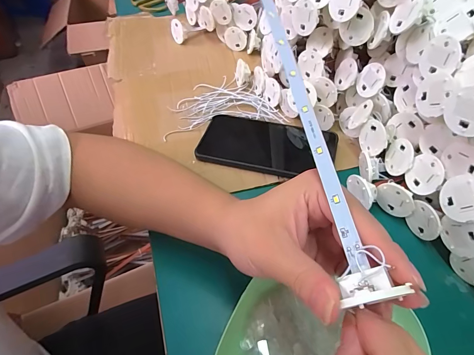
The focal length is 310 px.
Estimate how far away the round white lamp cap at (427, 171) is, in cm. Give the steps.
Opposite edges: (437, 157), (414, 193)
True size ≈ 4.1 cm
Size in the image = √((437 − 414)² + (193 − 157)²) = 43 px
Distance from the camera = focal length × true size ÷ size in the image = 310 × 4.1 ÷ 43 = 29.6 cm
